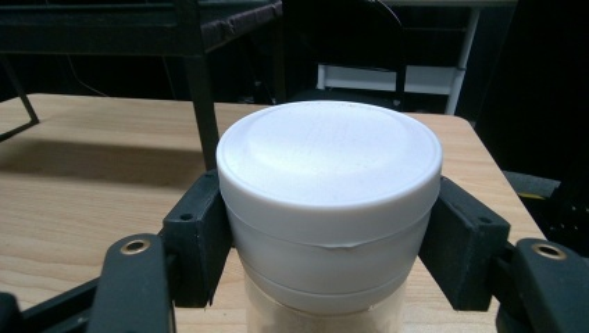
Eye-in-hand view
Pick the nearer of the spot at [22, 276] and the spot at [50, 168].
spot at [22, 276]
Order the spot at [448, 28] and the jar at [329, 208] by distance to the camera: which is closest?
jar at [329, 208]
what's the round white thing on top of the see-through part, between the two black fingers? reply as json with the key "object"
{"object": "lid"}
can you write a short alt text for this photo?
a robot gripper holds a clear container with a white lid above a wooden table.
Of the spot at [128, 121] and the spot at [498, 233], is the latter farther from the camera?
No.
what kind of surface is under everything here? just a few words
a light wood-look tabletop
